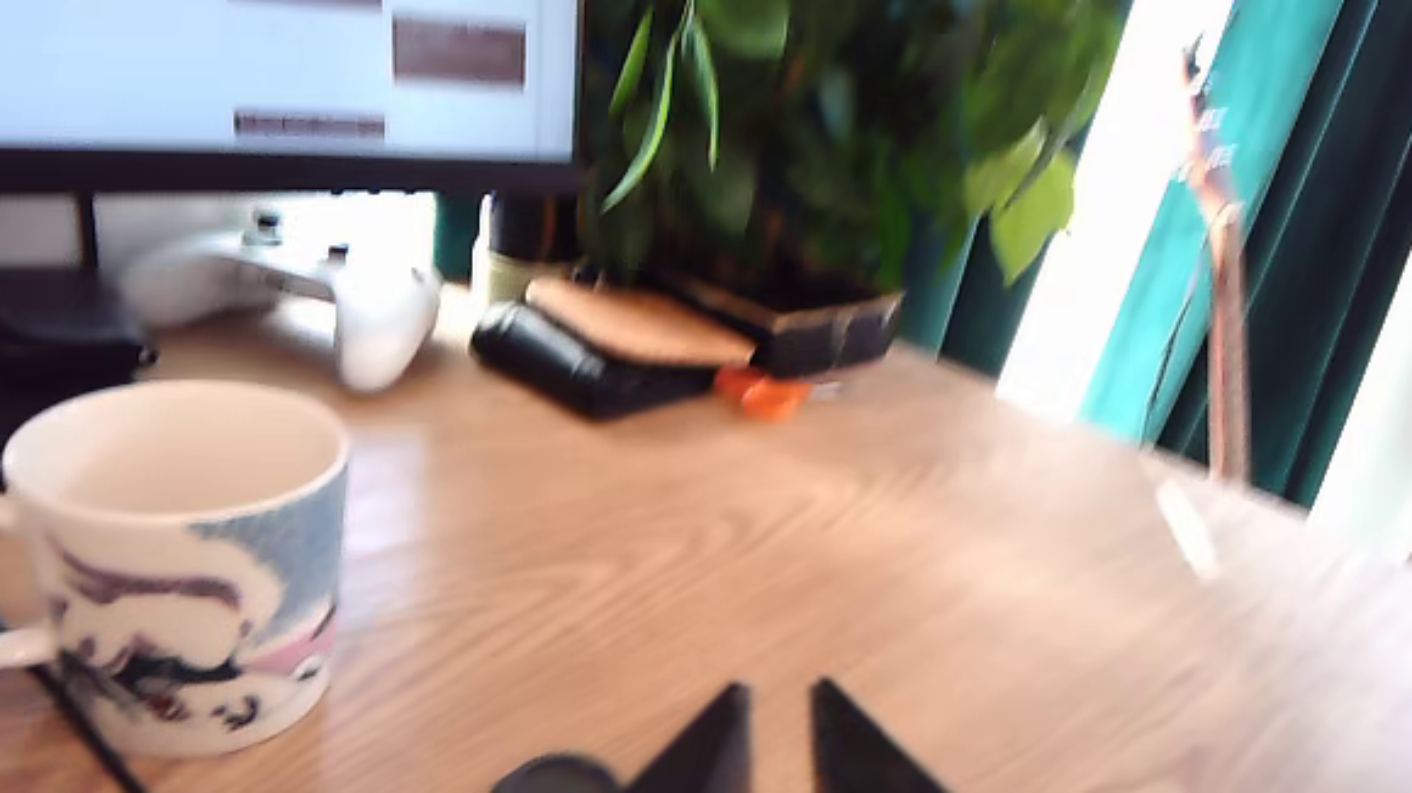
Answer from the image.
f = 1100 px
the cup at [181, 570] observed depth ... 27.7 cm.
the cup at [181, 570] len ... 11.1 cm.
